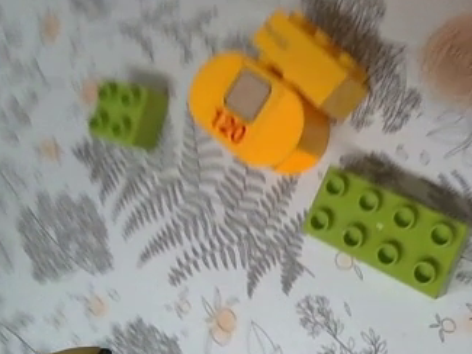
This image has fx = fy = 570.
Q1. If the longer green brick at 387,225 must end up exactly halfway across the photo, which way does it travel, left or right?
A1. left

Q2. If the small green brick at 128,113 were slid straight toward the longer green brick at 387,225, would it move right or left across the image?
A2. right

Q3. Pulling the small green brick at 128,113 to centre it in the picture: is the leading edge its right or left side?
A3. right

